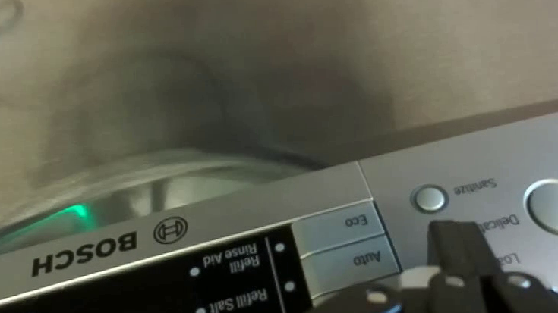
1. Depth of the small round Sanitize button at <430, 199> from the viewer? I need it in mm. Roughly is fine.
187 millimetres
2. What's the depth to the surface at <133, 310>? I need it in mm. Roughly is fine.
180 millimetres
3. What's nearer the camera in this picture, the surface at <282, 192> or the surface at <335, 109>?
the surface at <282, 192>
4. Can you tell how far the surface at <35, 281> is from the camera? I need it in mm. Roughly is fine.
194 millimetres
